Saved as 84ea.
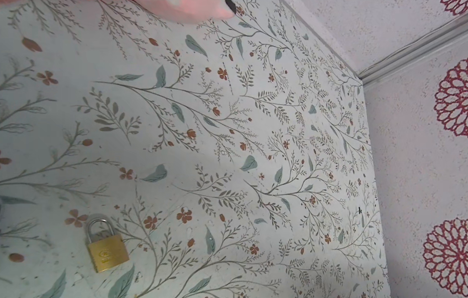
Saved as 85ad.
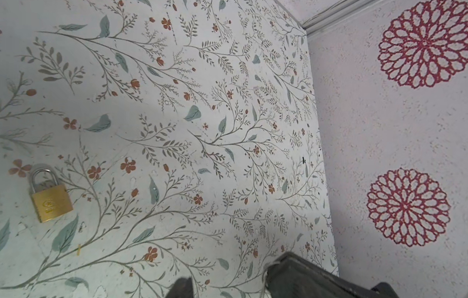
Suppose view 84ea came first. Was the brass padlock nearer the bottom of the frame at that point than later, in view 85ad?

yes

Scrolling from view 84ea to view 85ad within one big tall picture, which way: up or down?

down

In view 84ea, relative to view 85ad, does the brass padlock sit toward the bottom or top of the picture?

bottom

